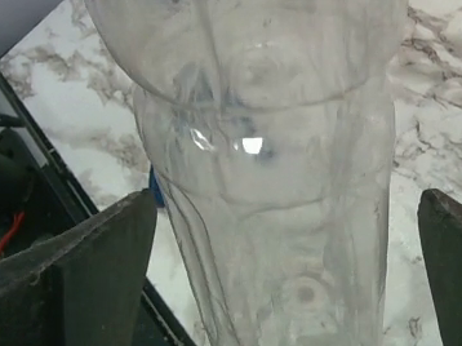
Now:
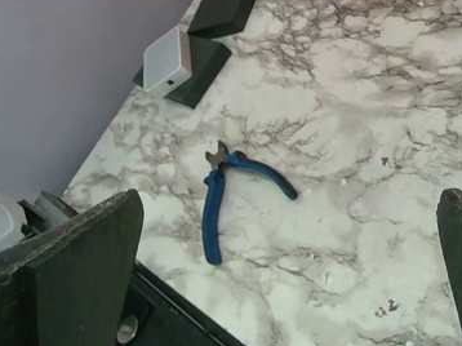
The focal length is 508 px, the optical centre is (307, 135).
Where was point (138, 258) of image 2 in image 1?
[71, 168]
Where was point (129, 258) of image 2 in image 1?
on the gripper
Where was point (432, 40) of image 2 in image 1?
out of view
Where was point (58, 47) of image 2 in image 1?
out of view
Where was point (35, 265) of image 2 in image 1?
on the gripper
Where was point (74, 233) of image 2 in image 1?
on the gripper
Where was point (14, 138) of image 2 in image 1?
out of view
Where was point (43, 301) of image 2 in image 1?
on the gripper
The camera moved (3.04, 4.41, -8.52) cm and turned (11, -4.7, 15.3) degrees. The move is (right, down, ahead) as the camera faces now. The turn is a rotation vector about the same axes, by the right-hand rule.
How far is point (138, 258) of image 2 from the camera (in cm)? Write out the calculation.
Same point in image 1: (71, 168)
Lens distortion: small
Corrected for the turn = (71, 168) rotated by (-11, 4.7, -15.3) degrees = (141, 322)
Parallax in y = 322 - 258 = 64 px
Pixels from centre = 322 - 135 = 187 px
Depth = (focal length * move down - pixels from centre * move ahead) / parallax = (508 * 4.41 - 187 * (-8.52)) / 64 = (2240.28 - (-1593.24)) / 64 = 3833.52 / 64 = 59.9 cm
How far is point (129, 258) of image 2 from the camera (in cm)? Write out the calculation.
Same point in image 1: it moves with the camera, so can't triangulate
Depth by eye ~ 14.1 cm
